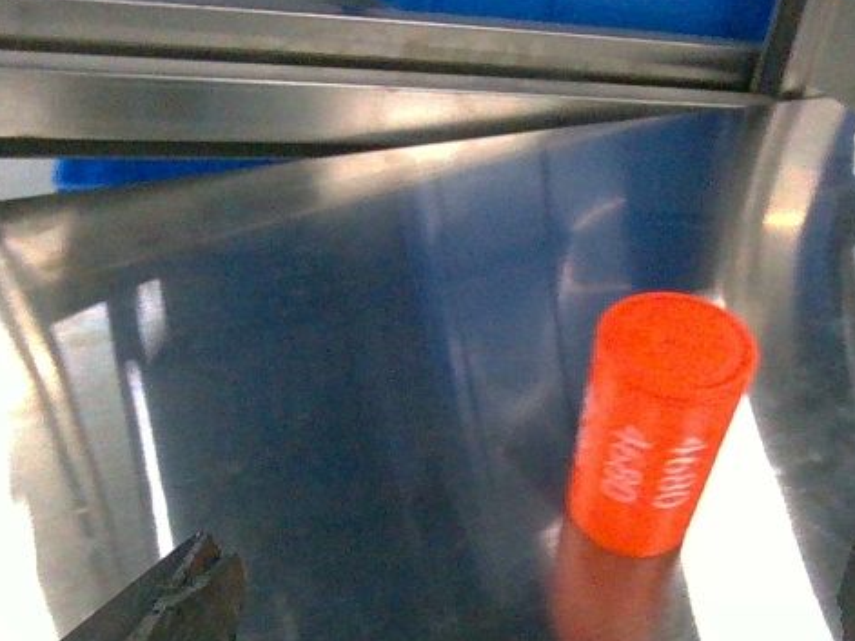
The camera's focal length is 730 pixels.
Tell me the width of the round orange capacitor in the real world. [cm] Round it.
4cm.
